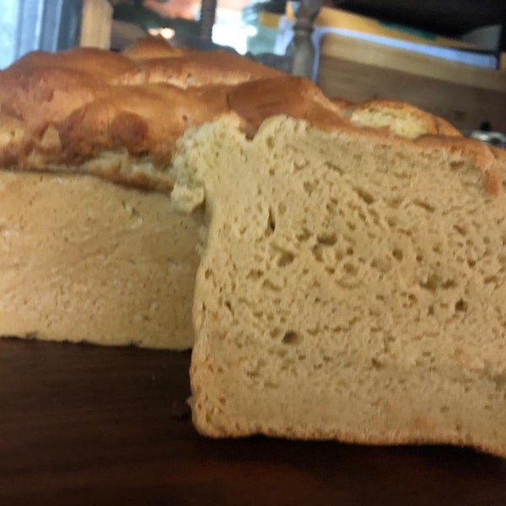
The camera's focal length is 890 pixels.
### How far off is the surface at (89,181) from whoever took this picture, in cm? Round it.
Estimated at 31 cm.

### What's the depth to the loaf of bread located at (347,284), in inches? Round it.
Approximately 11 in.

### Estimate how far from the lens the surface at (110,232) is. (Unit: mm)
Approximately 318 mm.

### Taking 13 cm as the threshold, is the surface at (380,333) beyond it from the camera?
Yep.

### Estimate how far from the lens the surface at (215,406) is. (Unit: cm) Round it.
About 27 cm.

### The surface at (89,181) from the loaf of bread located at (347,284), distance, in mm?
Best guess: 98 mm.

